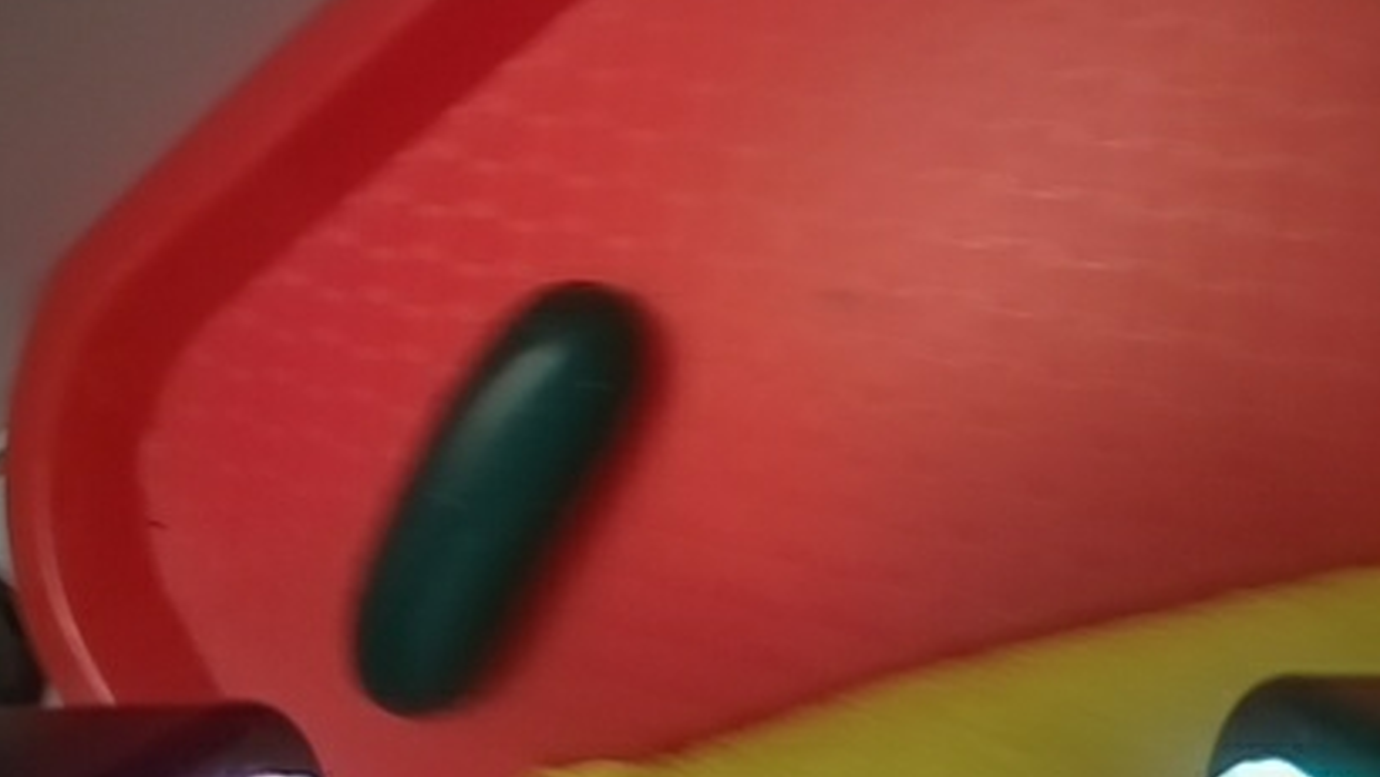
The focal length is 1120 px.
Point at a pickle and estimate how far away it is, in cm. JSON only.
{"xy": [499, 489], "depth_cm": 17.4}
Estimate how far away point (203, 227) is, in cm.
19.7
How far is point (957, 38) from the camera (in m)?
0.164
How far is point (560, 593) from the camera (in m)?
0.186
